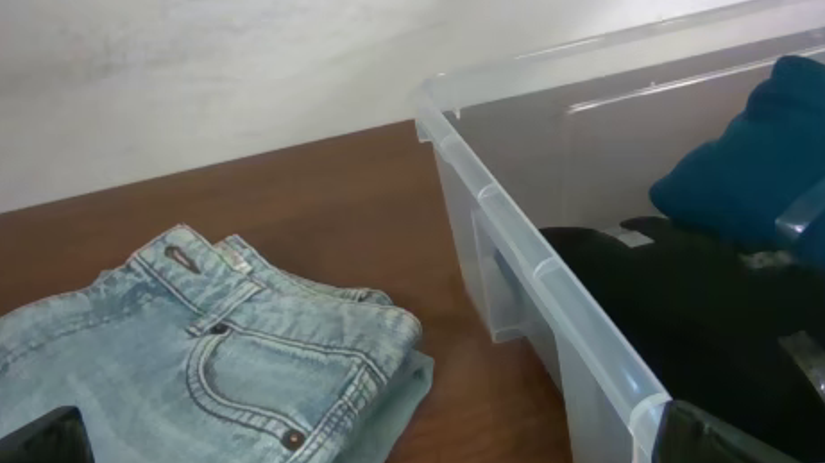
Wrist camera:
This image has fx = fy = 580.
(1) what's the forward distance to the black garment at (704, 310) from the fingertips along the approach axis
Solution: 13.4 centimeters
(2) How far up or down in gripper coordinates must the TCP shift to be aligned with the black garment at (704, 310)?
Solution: down 6.5 centimeters
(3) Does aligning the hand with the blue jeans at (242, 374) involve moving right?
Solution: no
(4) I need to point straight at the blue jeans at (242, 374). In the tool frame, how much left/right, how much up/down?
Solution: left 7.0 centimeters and down 12.6 centimeters
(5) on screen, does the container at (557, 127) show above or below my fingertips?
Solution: above
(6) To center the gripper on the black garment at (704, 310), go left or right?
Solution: right
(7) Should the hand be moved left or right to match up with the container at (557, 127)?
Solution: right
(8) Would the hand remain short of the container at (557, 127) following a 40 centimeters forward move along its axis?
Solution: no
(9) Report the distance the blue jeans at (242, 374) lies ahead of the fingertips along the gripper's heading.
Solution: 16.5 centimeters
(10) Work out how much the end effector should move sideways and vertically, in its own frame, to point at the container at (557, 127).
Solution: right 11.1 centimeters and down 2.9 centimeters
